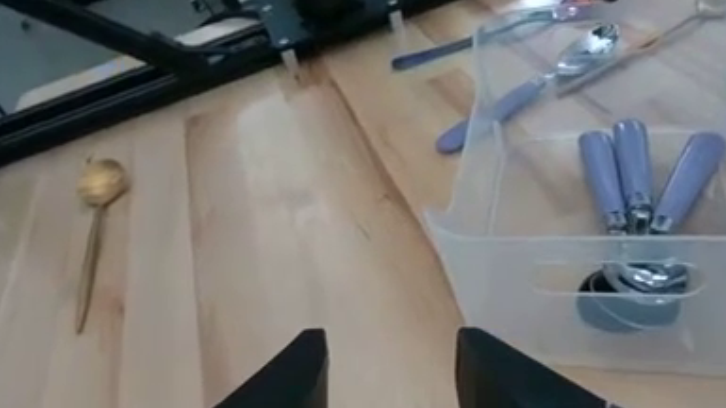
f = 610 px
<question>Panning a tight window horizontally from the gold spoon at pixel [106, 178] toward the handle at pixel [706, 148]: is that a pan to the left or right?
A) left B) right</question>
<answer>B</answer>
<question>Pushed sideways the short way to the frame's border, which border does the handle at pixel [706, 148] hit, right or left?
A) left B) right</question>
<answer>B</answer>
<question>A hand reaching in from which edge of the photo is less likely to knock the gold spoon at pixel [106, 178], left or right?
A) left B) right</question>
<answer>B</answer>
